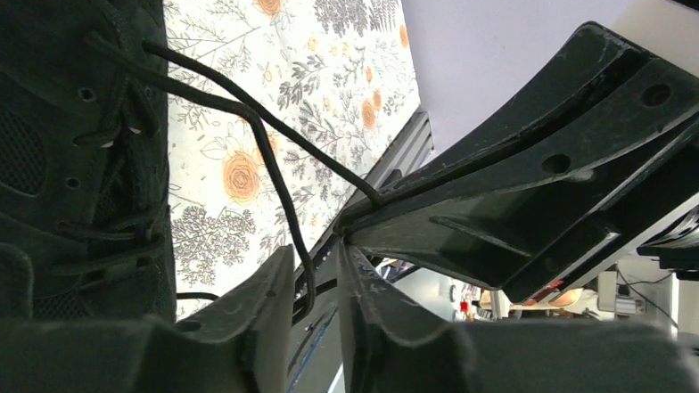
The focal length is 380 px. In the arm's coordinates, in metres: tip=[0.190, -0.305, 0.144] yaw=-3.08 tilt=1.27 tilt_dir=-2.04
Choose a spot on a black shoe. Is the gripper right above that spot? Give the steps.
Black shoe: at (57, 166)
Where the gripper would land: (119, 248)
Error right in the image ≈ -0.070 m
Error up in the image ≈ 0.028 m
Image right, in the arm's axes = (cos(yaw), sin(yaw)) = (cos(-3.08), sin(-3.08)) = (-0.998, -0.062)
Image up, in the arm's axes = (-sin(yaw), cos(yaw)) = (0.062, -0.998)
Move = error right · image right + error up · image up = -0.070 · (-0.998, -0.062) + 0.028 · (0.062, -0.998) = (0.072, -0.024) m
New position = tip + move = (0.190, -0.305) + (0.072, -0.024) = (0.262, -0.329) m
Distance to move = √(0.072² + (-0.024)²) = 0.076 m
Lined up (within 0.02 m)? 0.076 ≥ 0.02, so no
